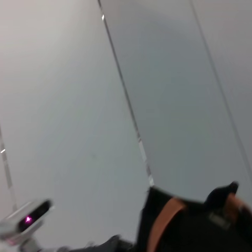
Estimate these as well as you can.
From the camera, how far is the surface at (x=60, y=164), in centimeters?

90.0

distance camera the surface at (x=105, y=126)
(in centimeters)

97.6

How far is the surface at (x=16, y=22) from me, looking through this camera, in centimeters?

93.7

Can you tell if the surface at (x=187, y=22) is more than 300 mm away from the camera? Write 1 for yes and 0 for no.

1

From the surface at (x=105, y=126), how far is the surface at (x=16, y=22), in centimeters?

39.3

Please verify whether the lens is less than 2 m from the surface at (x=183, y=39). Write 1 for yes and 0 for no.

1

